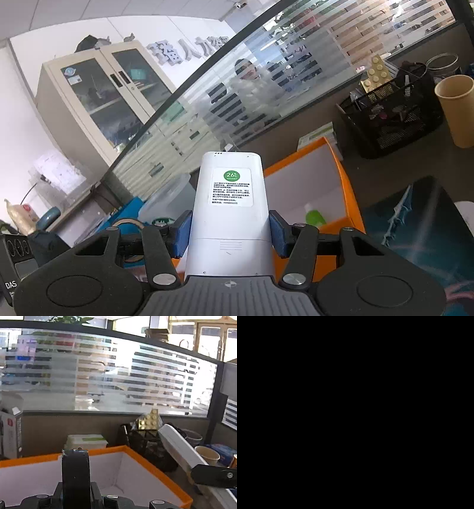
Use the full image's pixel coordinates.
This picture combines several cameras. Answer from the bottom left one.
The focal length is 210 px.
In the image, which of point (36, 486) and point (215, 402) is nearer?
point (36, 486)

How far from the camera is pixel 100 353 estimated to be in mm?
519

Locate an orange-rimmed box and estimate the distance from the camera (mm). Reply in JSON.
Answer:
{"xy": [22, 464], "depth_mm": 322}

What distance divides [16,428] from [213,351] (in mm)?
4850

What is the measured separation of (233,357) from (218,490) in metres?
4.639

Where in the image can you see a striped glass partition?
(107, 373)

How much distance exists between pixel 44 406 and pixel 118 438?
0.688 feet

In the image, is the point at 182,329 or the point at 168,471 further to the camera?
the point at 182,329

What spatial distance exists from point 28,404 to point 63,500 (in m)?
0.437

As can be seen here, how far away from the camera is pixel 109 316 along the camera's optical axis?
518.1 centimetres

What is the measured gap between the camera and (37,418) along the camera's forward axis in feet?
1.607

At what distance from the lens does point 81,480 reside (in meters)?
0.098

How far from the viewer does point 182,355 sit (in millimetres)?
632

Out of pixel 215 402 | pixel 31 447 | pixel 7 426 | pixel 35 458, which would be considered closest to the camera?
pixel 35 458

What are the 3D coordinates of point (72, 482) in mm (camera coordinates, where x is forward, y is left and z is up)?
(96, 22, -34)

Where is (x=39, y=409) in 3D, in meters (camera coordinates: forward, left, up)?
(0.496, 0.192, 0.009)

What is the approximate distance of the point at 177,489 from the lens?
0.325 meters

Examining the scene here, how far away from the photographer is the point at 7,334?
40.8cm

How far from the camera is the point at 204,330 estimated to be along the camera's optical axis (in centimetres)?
452.8
